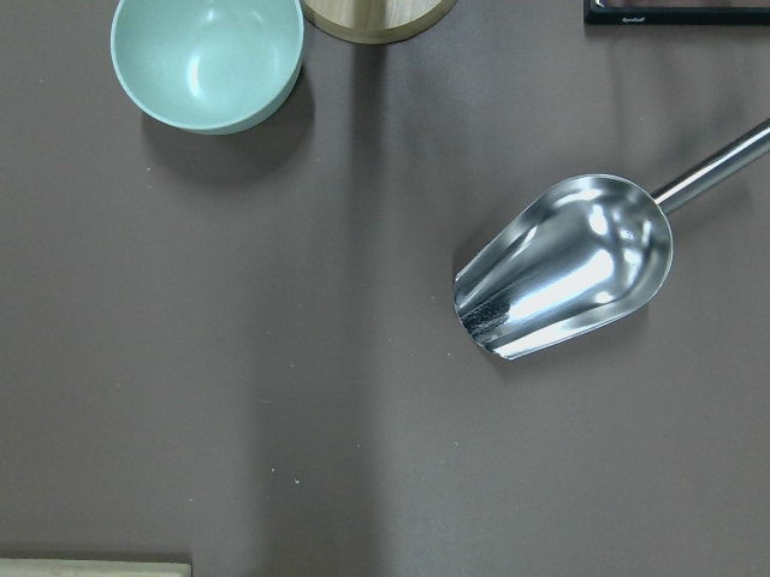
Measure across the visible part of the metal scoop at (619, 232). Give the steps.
True span ≈ 9.1 cm
Endpoints: (595, 174), (648, 299)
Span in pixels = sqrt((648 - 595)^2 + (299 - 174)^2) = 136 px
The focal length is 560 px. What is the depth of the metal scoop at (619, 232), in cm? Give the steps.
Distance = focal length * true span / span in pixels = 560 * 9.1 / 136 = 37.5 cm
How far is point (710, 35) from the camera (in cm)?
41.7
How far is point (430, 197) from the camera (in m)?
0.418
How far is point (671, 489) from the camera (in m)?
0.387
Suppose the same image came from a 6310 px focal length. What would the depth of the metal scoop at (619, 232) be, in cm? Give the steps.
Distance = focal length * true span / span in pixels = 6310 * 9.1 / 136 = 422.2 cm
